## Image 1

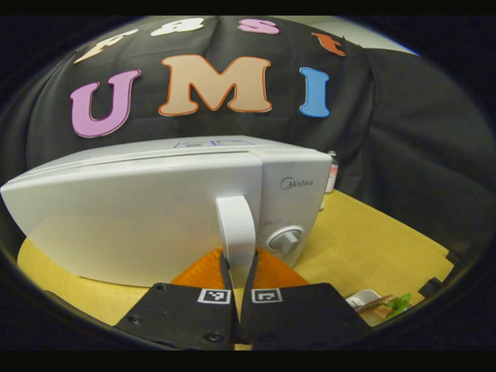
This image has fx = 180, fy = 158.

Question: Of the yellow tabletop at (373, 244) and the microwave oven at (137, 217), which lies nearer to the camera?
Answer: the microwave oven

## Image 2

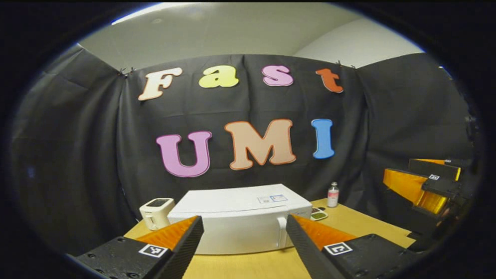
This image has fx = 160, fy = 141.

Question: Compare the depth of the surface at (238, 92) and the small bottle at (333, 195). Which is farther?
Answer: the surface at (238, 92)

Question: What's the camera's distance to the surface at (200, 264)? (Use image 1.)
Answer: 10.9 centimetres

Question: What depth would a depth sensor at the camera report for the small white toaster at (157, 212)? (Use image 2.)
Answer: 51.0 centimetres

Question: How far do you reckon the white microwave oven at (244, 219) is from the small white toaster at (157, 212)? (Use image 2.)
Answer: 41.3 centimetres

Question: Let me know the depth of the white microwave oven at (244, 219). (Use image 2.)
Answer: 35.5 centimetres

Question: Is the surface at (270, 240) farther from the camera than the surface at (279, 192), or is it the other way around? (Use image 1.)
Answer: the surface at (270, 240)

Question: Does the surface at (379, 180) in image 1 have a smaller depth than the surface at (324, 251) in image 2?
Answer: no

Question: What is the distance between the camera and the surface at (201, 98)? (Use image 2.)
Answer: 80.9 centimetres

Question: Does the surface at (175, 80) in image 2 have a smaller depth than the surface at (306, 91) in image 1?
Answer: no

